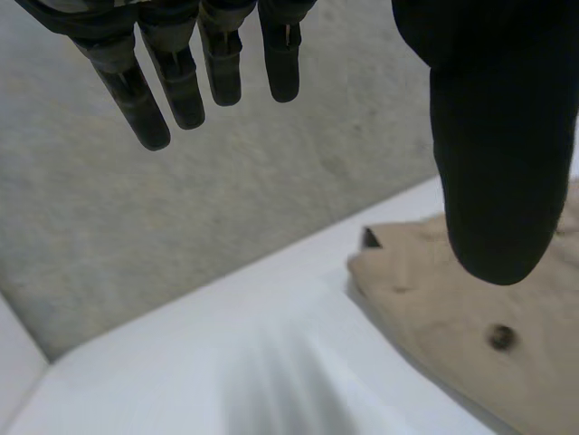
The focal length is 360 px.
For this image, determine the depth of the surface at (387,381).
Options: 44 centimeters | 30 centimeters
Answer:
30 centimeters
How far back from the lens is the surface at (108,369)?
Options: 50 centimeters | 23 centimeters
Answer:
50 centimeters
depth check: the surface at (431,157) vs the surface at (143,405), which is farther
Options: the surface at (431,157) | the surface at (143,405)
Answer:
the surface at (431,157)
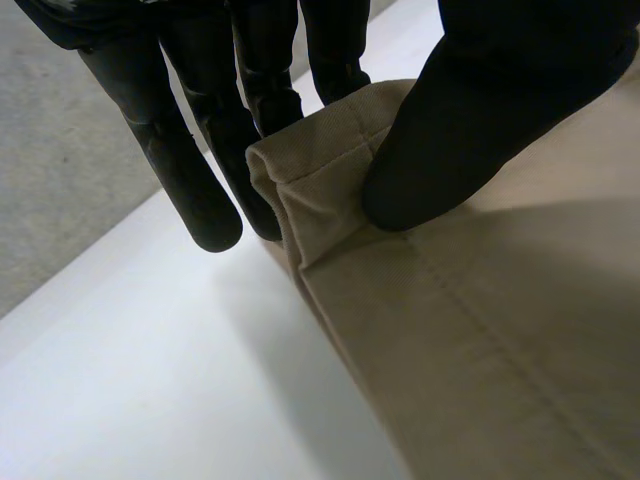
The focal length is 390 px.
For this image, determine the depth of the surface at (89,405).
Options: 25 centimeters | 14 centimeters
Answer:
25 centimeters
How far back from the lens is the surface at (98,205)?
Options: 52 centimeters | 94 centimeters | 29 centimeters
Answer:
52 centimeters
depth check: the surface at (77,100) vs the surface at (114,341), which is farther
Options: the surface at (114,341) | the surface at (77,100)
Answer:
the surface at (77,100)
